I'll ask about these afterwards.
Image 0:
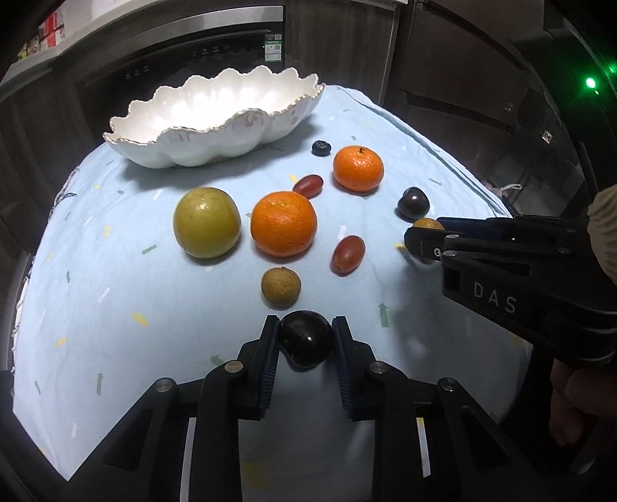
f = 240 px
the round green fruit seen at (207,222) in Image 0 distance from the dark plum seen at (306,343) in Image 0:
3.6 inches
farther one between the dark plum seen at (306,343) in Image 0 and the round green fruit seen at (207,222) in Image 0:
The round green fruit
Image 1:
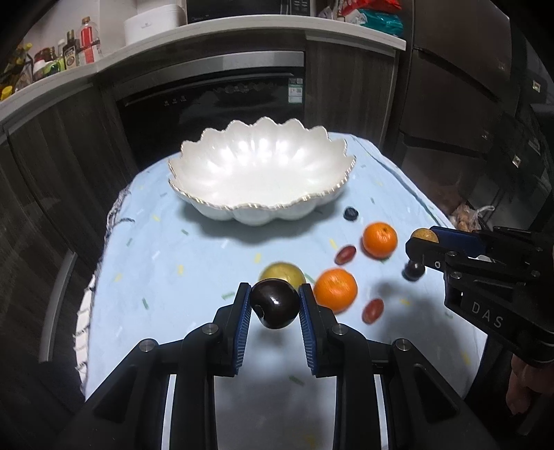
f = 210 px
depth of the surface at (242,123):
15.5 inches
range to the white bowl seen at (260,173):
14.3 inches
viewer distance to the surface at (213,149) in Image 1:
14.5 inches
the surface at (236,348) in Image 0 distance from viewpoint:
4.8 inches
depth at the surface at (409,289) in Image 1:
8.3 inches
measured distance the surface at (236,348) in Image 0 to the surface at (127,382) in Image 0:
3.1 inches
